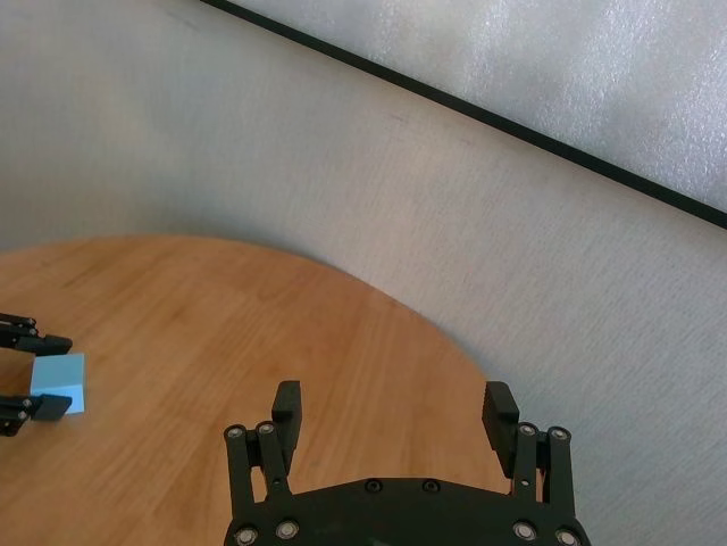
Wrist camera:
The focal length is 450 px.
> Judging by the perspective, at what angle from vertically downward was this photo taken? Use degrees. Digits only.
59
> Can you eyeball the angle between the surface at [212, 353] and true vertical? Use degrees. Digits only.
90
